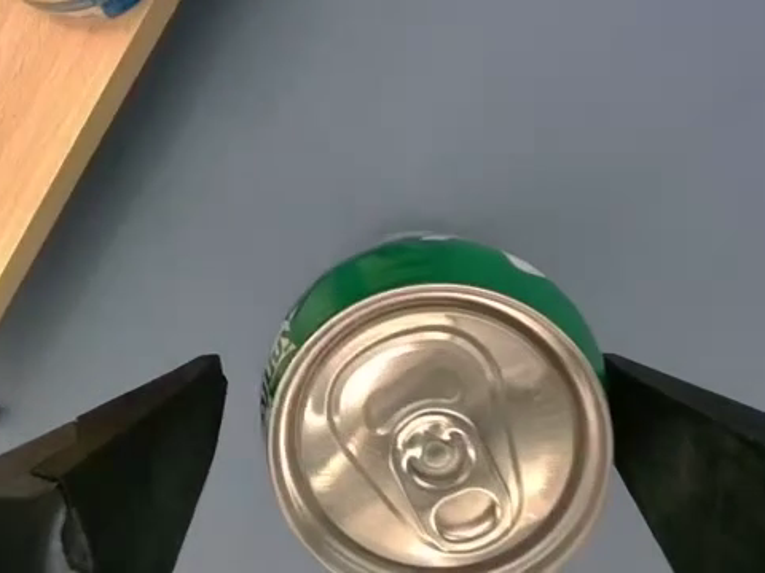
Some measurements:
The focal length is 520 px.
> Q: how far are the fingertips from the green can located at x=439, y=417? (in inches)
1.0
